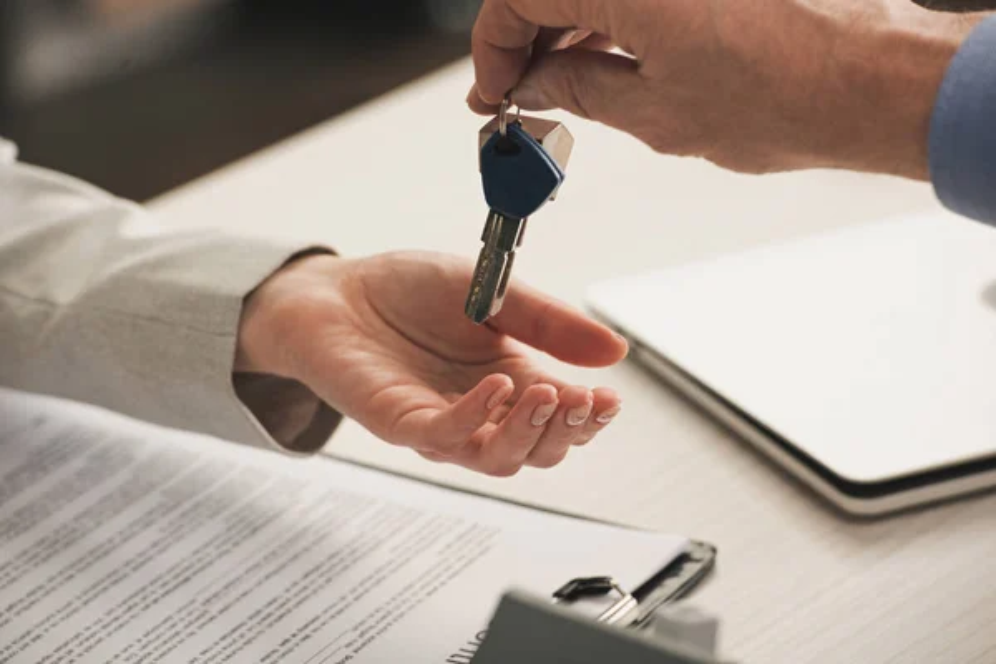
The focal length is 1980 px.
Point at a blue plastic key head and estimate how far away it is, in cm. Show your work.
Position in the image: (518, 173)
Edges: (508, 125), (530, 214)
Size in the image = √((530 - 508)² + (214 - 125)²) = 92 px
Actual size ≈ 3.0 cm
Depth = focal length · actual size / size in the image = 1980 · 3.0 / 92 = 64.6 cm
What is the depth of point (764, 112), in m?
0.657
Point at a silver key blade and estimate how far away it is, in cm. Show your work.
Position in the image: (493, 266)
Edges: (477, 322), (507, 218)
Size in the image = √((507 - 477)² + (322 - 218)²) = 108 px
Actual size ≈ 3.7 cm
Depth = focal length · actual size / size in the image = 1980 · 3.7 / 108 = 67.8 cm
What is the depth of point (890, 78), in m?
0.642
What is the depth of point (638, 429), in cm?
77.6
